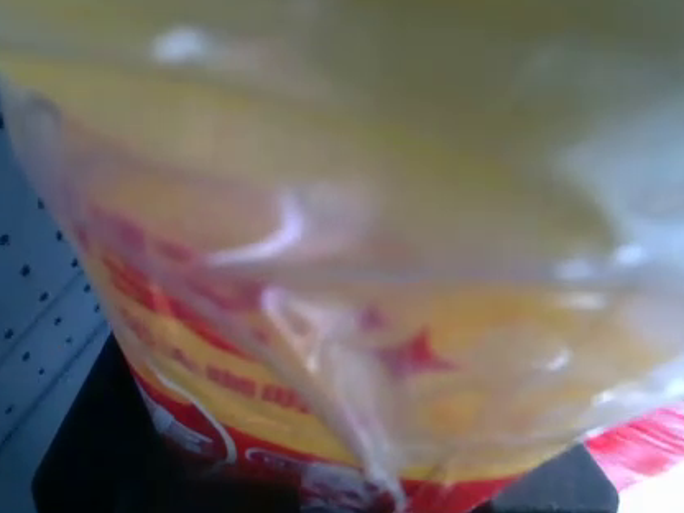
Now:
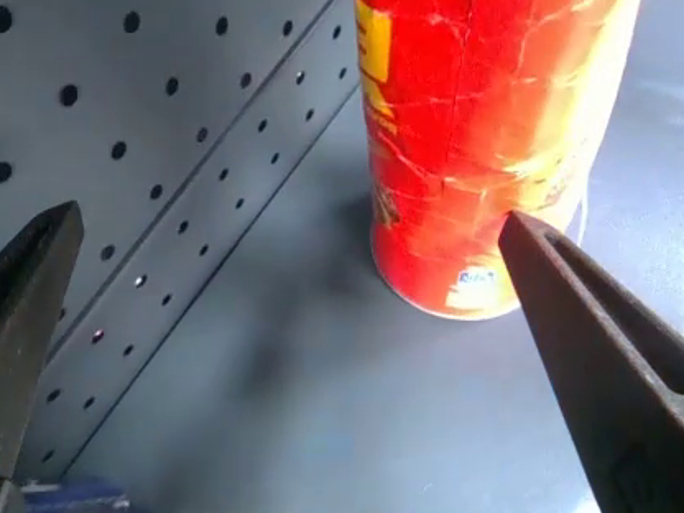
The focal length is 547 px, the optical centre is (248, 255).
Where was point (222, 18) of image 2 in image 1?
[60, 230]
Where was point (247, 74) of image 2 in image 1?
[76, 259]
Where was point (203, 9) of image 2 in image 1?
[47, 227]
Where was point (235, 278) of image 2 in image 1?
[63, 394]
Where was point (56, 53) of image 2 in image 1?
out of view
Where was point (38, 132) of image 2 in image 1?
out of view
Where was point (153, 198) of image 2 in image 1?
[6, 338]
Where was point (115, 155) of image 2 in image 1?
out of view
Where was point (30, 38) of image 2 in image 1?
out of view
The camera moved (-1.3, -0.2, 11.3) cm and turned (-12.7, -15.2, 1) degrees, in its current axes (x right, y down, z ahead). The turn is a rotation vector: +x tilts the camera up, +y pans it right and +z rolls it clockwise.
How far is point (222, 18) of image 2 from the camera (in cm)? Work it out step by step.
Same point in image 1: (60, 230)
Lens distortion: small
Corrected for the turn = (60, 230) rotated by (12.7, 15.2, -1) degrees = (207, 111)
Parallax in y = 111 − 18 = 93 px
Pixels from centre = 111 − 255 = -144 px
Depth = (focal length × move down − pixels from centre × move ahead) / parallax = (547 × (-0.2) − (-144) × 11.3) / 93 = (-109.4 − (-1627.2)) / 93 = 1517.8 / 93 = 16.3 cm
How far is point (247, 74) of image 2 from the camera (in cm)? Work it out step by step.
Same point in image 1: (76, 259)
Lens distortion: small
Corrected for the turn = (76, 259) rotated by (12.7, 15.2, -1) degrees = (224, 140)
Parallax in y = 140 − 74 = 66 px
Pixels from centre = 140 − 255 = -115 px
Depth = (focal length × move down − pixels from centre × move ahead) / parallax = (547 × (-0.2) − (-115) × 11.3) / 66 = (-109.4 − (-1299.5)) / 66 = 1190.1 / 66 = 18.0 cm
